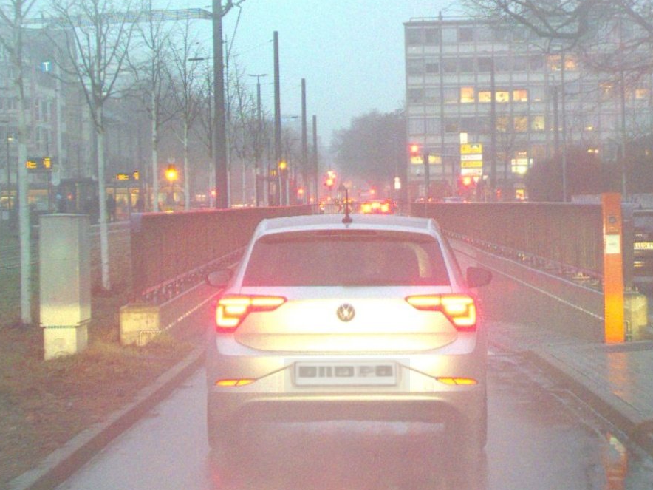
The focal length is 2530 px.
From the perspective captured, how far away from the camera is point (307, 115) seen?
1440 cm

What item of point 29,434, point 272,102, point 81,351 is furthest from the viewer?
point 81,351

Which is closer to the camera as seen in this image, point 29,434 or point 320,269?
point 320,269

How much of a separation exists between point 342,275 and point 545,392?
134cm

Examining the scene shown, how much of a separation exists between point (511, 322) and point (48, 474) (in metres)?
2.88

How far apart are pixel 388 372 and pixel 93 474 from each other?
1.74 meters

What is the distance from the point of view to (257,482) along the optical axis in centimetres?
1410

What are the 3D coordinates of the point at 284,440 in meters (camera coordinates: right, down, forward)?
(-0.24, 1.09, 14.29)

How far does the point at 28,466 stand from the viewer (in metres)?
13.7

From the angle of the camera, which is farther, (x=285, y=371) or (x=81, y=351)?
(x=81, y=351)

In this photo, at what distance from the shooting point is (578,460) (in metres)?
14.2

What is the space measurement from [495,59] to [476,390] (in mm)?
1876

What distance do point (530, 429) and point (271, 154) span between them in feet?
7.00

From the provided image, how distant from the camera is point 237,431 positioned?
14.4 metres

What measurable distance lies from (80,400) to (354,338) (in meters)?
4.95

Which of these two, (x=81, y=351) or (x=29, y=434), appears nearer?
(x=29, y=434)

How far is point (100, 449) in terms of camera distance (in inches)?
568

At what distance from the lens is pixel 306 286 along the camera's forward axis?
47.1 feet

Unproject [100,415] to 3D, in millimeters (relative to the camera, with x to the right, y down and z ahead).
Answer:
(-1520, 1137, 17143)

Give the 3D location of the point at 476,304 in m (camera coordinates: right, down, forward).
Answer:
(0.86, 0.34, 14.49)

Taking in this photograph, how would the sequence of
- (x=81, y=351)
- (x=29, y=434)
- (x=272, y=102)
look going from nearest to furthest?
1. (x=272, y=102)
2. (x=29, y=434)
3. (x=81, y=351)

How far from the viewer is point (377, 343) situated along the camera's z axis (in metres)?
14.4

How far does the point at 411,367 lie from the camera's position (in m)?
14.3
